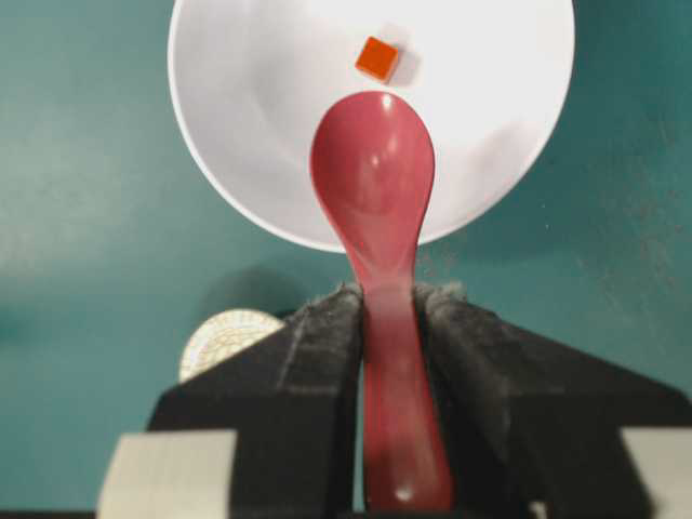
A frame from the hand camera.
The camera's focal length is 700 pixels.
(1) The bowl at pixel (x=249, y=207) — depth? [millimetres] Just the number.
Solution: 267
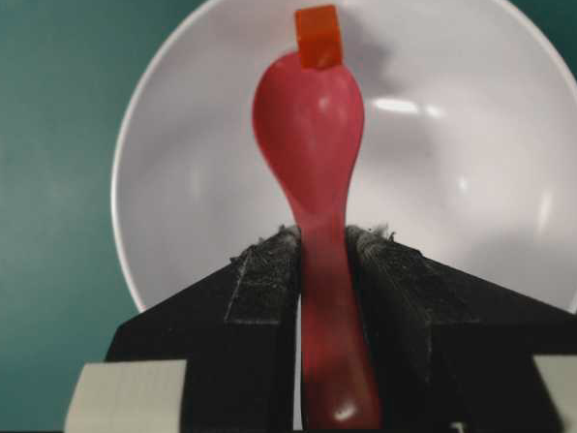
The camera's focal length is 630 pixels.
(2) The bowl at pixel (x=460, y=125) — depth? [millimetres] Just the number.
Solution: 234
